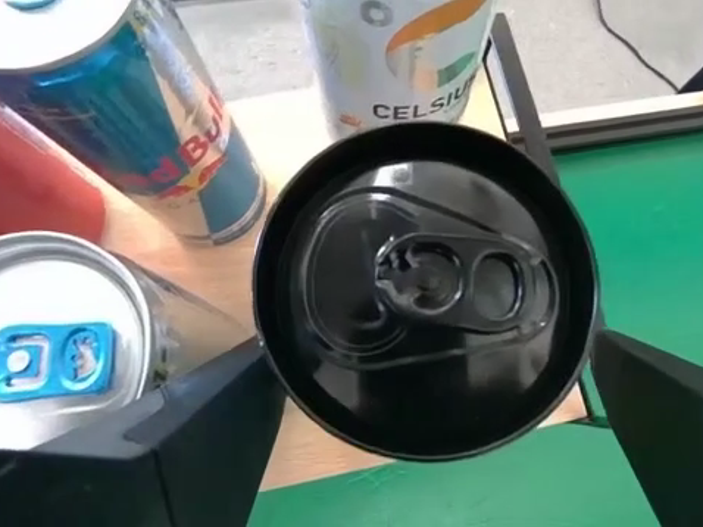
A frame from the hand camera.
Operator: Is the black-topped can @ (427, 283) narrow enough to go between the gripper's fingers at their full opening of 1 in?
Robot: no
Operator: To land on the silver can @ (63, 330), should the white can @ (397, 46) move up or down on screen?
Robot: down
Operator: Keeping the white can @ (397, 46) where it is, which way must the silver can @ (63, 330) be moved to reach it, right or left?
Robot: right
